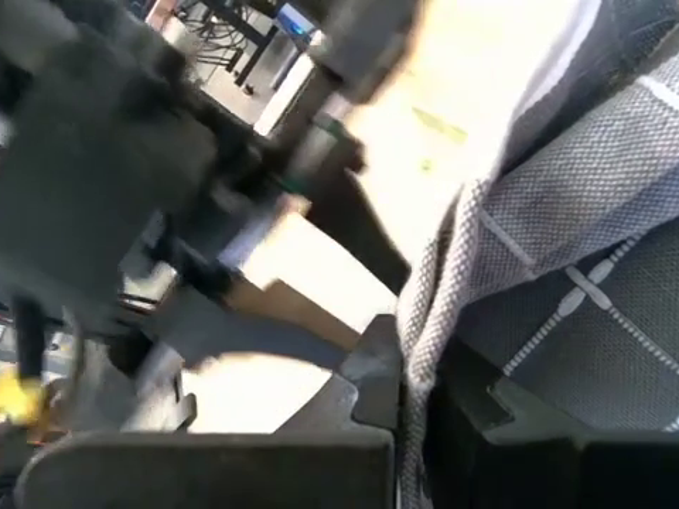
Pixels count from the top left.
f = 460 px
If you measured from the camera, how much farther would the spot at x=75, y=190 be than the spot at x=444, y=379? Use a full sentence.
Relative to the camera, the spot at x=75, y=190 is deeper than the spot at x=444, y=379 by 2.8 cm.
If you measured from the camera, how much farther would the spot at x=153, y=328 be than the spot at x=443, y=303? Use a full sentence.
Relative to the camera, the spot at x=153, y=328 is deeper than the spot at x=443, y=303 by 7.5 cm.
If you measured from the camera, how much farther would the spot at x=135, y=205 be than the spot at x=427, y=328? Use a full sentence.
Relative to the camera, the spot at x=135, y=205 is deeper than the spot at x=427, y=328 by 2.4 cm.
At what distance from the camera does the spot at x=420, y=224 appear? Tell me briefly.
The spot at x=420, y=224 is at a depth of 27.0 cm.
